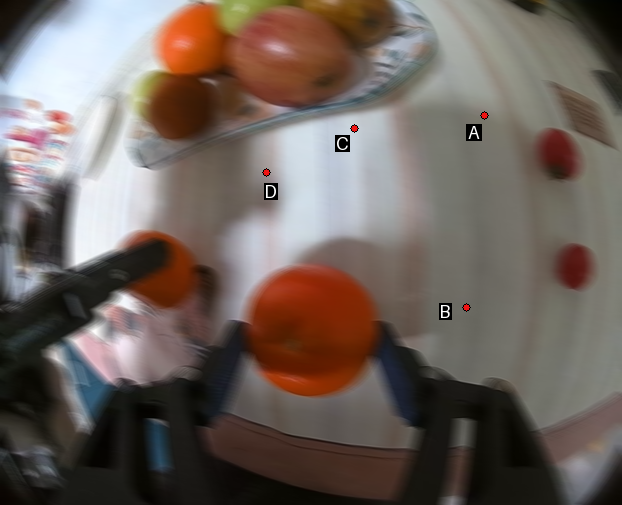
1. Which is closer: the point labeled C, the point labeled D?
the point labeled C
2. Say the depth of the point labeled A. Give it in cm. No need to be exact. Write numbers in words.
ten centimetres
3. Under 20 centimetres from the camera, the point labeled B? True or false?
true
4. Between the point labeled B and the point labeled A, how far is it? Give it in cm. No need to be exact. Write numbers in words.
twelve centimetres
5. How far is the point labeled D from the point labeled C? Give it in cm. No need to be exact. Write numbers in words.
six centimetres
